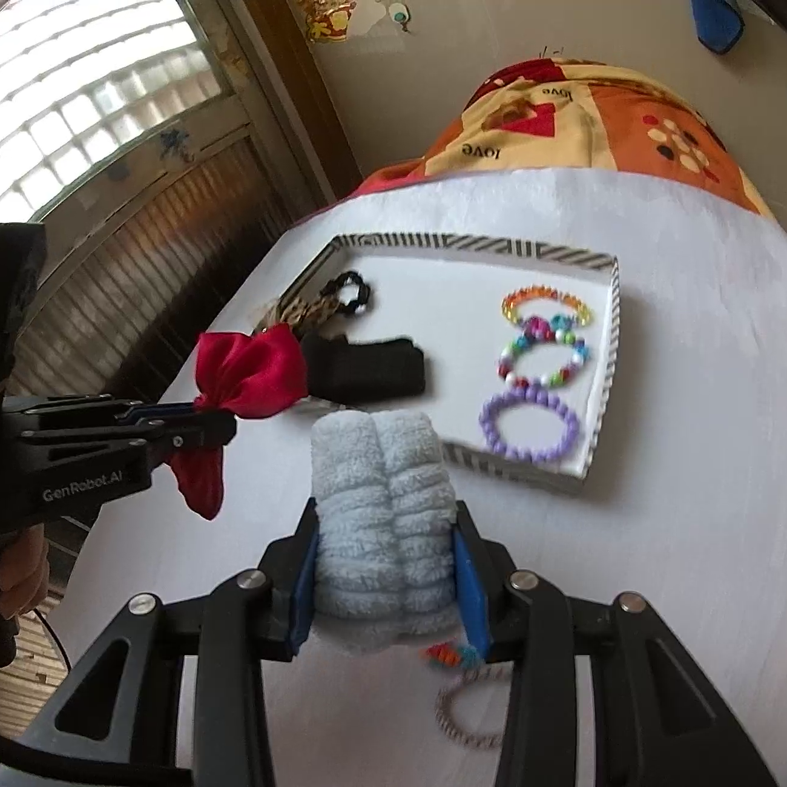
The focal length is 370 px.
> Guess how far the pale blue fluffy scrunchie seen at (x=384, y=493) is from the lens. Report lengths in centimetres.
10.7cm.
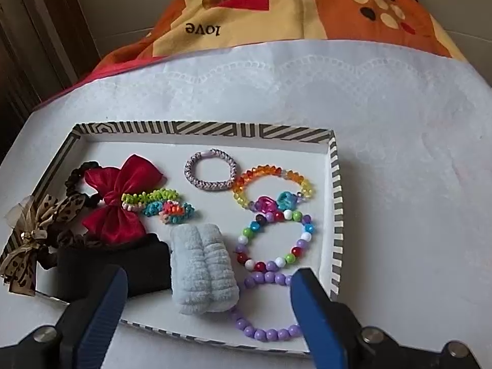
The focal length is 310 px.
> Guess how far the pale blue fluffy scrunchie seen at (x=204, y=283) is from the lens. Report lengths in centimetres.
22.6cm.
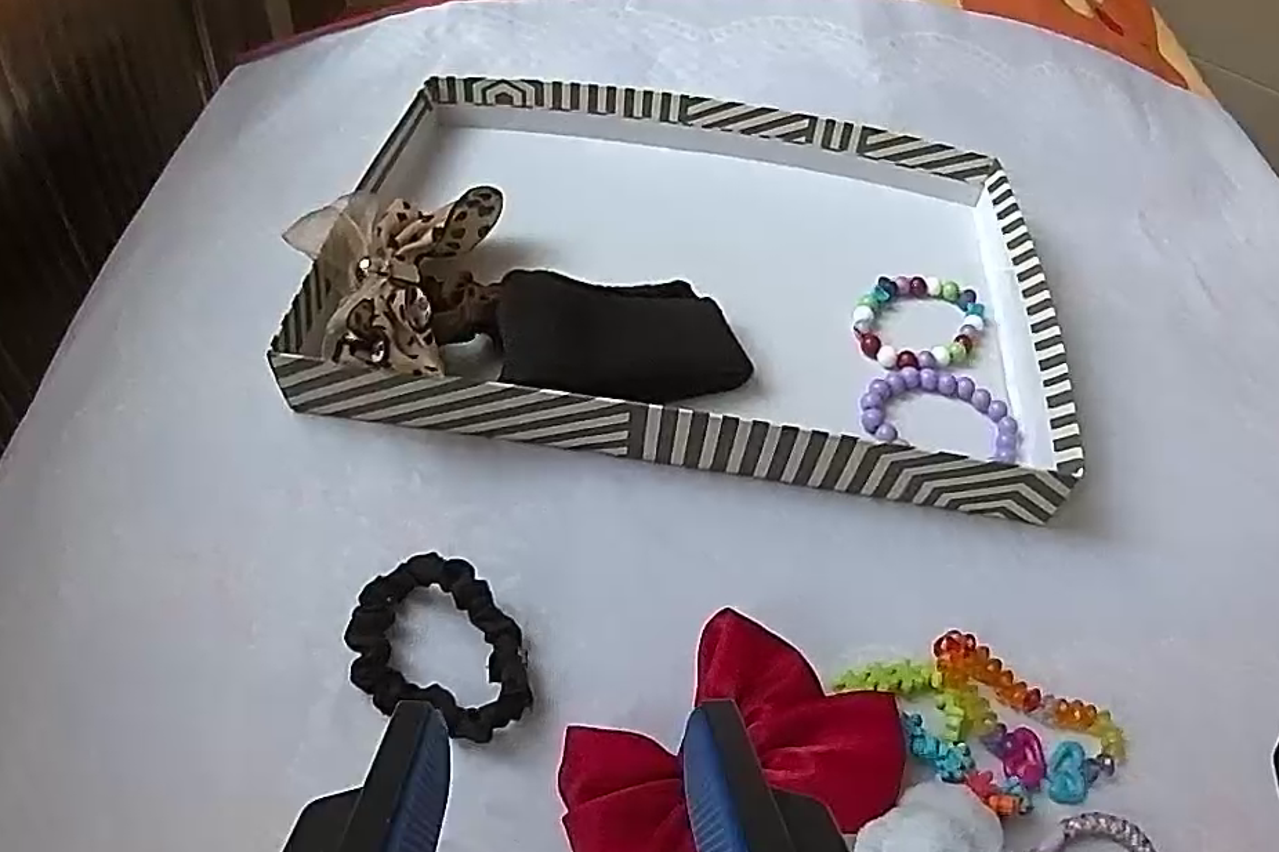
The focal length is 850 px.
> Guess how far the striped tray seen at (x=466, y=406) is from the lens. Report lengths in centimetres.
32.4cm.
